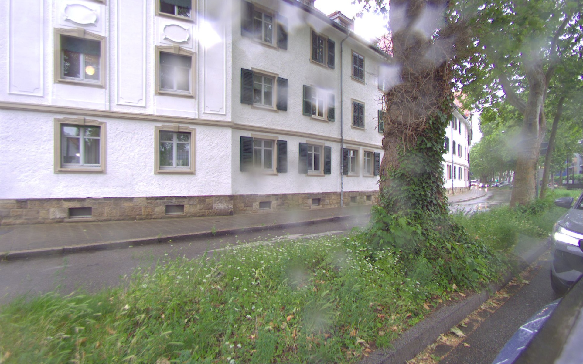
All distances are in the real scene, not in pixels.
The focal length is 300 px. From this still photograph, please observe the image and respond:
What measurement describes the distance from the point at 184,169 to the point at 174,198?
3.73ft

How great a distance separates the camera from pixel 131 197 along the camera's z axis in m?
11.2

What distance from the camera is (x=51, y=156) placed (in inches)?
405

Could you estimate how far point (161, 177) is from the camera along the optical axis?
11721 mm

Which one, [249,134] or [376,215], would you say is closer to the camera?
[376,215]

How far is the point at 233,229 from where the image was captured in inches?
381

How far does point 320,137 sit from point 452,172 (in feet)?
80.2

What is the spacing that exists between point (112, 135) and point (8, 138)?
9.71 feet

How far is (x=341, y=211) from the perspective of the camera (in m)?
14.5

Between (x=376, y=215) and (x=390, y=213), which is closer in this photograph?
(x=376, y=215)

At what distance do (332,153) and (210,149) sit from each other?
7469mm

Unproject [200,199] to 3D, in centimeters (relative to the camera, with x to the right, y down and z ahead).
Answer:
(-354, 83, 1220)

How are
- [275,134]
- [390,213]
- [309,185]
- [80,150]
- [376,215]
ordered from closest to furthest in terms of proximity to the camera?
[376,215]
[390,213]
[80,150]
[275,134]
[309,185]

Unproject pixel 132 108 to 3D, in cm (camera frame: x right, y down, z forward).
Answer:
(-581, -252, 1130)

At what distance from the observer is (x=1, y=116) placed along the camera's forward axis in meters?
9.74

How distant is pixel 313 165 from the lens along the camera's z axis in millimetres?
16391

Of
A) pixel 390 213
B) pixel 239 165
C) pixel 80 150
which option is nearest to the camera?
pixel 390 213

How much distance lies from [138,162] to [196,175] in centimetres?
215

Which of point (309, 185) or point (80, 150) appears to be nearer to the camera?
point (80, 150)

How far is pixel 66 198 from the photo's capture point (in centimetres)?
1038

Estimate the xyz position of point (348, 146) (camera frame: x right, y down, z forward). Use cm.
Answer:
(368, -188, 1825)

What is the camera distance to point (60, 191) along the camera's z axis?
10.4 metres

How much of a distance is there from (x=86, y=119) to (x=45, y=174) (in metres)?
2.23
